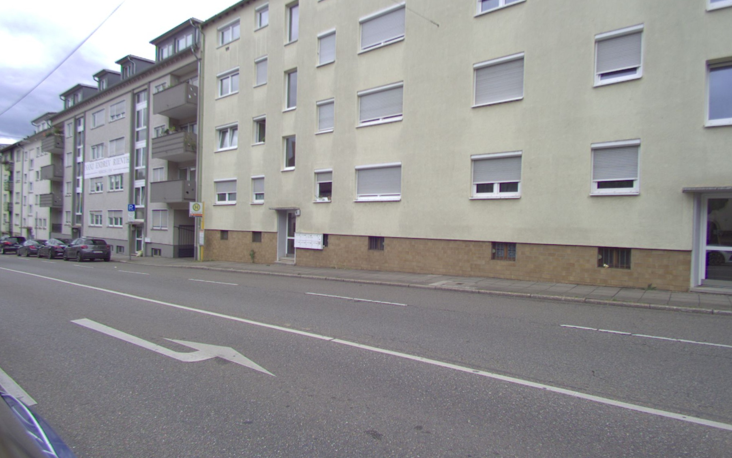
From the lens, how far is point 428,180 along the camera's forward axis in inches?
557

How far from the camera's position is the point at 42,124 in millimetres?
45899

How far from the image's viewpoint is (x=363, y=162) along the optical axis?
1596 centimetres

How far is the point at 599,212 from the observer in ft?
36.0

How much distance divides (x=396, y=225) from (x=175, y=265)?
534 inches

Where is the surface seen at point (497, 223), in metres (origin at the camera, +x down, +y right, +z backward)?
(-0.16, 4.09, -12.65)

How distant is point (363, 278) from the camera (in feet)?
44.8

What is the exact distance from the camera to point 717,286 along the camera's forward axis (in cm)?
982

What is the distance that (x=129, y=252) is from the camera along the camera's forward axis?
29.5 metres

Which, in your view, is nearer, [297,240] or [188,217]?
[297,240]

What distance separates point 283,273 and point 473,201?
7.68 m

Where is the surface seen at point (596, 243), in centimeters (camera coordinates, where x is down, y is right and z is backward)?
(38, 619, -1099)

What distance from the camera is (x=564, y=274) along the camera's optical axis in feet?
37.8

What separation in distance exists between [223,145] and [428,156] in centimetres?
1398

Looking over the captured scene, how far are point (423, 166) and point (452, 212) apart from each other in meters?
1.95

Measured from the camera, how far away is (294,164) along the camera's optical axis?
18354 millimetres

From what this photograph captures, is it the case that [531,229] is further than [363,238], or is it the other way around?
[363,238]

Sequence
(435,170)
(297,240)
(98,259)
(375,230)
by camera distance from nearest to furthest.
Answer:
(435,170) < (375,230) < (297,240) < (98,259)

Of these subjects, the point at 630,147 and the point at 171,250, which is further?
the point at 171,250

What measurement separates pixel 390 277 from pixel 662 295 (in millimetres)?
7517

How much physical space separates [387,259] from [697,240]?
8989mm

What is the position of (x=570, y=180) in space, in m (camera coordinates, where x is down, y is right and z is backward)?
(-1.33, 5.71, -11.40)

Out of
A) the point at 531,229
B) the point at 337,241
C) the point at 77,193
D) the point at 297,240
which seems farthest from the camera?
the point at 77,193
